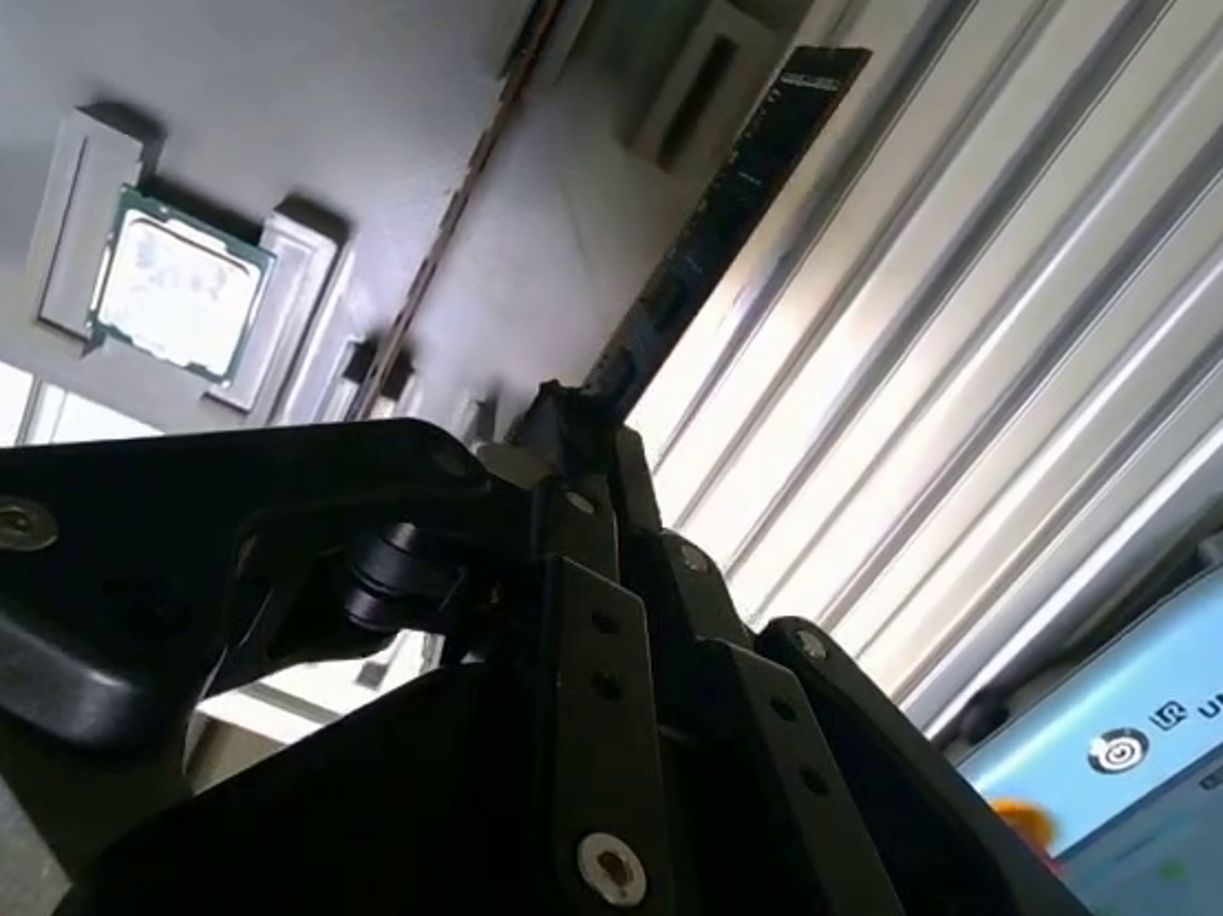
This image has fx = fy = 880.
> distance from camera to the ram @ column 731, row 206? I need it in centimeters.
That's 14.6cm.
